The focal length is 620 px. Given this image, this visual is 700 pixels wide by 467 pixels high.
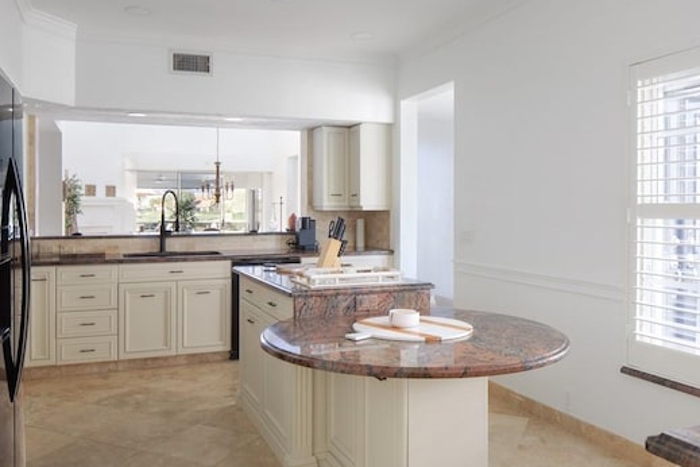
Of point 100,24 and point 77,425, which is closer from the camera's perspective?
point 77,425

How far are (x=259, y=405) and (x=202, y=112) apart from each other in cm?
258

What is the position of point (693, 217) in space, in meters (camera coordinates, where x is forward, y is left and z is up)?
(2.74, -1.52, 0.07)

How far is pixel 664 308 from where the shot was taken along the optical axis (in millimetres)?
2869

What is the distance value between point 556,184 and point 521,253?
523mm

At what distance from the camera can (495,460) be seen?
3059mm

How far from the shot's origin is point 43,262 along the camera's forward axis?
4556mm

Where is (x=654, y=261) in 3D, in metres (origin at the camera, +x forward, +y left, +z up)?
(2.98, -1.47, -0.13)

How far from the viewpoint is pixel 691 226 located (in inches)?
109

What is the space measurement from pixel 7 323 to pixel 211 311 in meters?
2.95

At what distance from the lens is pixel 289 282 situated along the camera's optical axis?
123 inches

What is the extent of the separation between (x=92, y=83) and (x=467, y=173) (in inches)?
115

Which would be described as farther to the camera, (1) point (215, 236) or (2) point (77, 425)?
(1) point (215, 236)

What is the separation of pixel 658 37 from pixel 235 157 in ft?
28.4

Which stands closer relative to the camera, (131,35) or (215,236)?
(131,35)

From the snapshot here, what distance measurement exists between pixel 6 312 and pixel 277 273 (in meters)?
1.71

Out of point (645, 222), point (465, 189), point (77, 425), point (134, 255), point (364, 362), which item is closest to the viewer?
point (364, 362)

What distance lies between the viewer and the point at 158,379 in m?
4.56

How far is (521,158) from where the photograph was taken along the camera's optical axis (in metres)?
3.85

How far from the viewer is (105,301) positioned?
472cm

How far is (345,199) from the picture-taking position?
5.82 meters

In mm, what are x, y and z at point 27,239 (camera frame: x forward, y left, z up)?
(2346, 1233, -23)

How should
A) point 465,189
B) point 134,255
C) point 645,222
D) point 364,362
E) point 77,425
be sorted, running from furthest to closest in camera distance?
point 134,255 → point 465,189 → point 77,425 → point 645,222 → point 364,362
